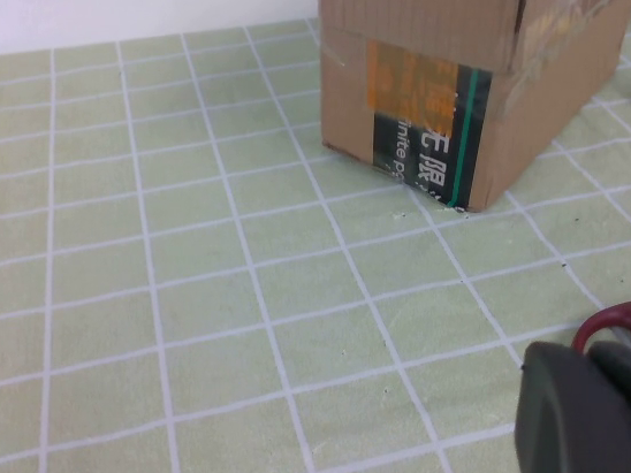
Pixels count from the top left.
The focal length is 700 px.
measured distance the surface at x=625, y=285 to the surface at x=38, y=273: 0.279m
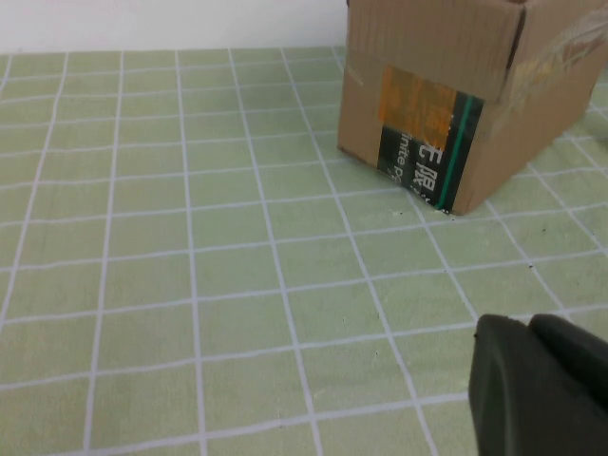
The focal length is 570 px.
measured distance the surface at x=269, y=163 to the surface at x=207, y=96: 0.110m
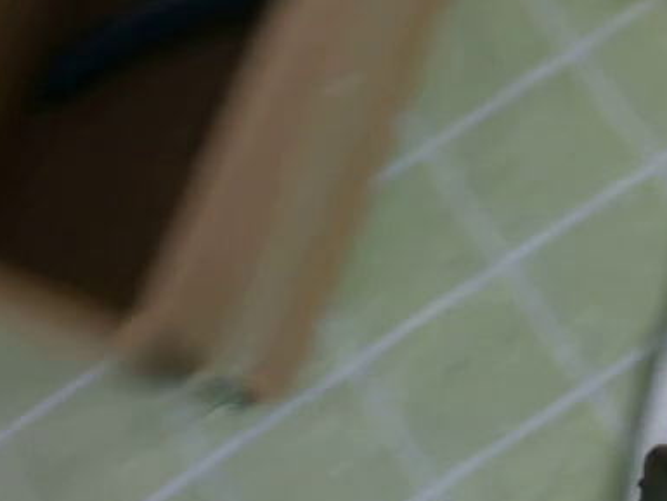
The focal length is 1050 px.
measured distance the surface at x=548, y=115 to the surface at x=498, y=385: 0.077m
